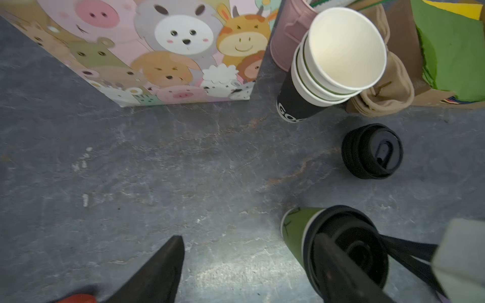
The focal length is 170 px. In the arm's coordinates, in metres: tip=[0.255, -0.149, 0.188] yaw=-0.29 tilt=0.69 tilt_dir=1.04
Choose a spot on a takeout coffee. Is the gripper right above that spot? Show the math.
Takeout coffee: pixel (296, 230)
Spot straight below the gripper: (221, 208)
Gap right in the picture: about 0.085 m
Gap up in the picture: about -0.018 m
Picture right, in the arm's axes = (cos(yaw), sin(yaw)) = (cos(-0.29), sin(-0.29)) = (0.958, -0.286)
Picture up, in the arm's axes = (-sin(yaw), cos(yaw)) = (0.286, 0.958)
Move = gap right * picture right + gap up * picture up = 0.085 * (0.958, -0.286) + (-0.018) * (0.286, 0.958) = (0.076, -0.042) m
Goal = tip + move = (0.255, -0.149) + (0.076, -0.042) = (0.331, -0.191) m
Distance to move = sqrt(0.076^2 + (-0.042)^2) = 0.087 m
Lined up (within 0.02 m)? 0.087 >= 0.02, so no
